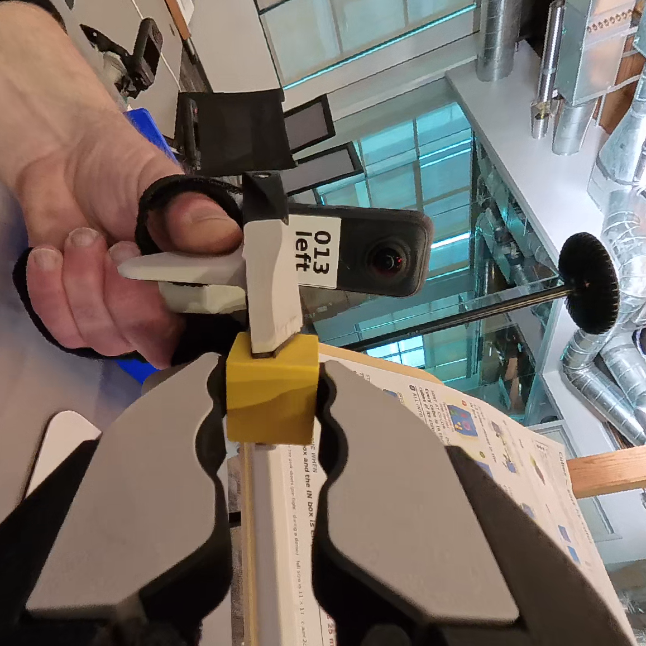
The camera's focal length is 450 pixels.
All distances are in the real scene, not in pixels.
Checking: how far is the spot at (339,350) from the spot at (258,348)?
Answer: 30.1 centimetres.
Is the spot at (625,61) nearer to the point the photo was taken from than the spot at (548,280)?
Answer: Yes.
What is the distance between the camera and the spot at (258,348)?
Answer: 12.0 centimetres.
From the camera, how far is the spot at (306,523)?
Answer: 28.3 centimetres.
